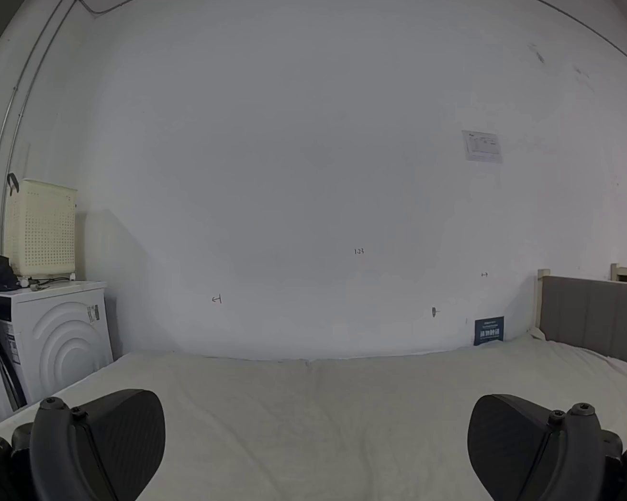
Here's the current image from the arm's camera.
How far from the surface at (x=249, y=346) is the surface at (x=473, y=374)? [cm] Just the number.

92.7

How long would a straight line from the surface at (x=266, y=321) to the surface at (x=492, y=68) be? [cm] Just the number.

187.0

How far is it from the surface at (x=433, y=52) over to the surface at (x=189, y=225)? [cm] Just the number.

157.6

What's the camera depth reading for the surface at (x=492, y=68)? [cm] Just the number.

113.7

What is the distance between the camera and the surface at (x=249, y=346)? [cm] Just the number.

115.6

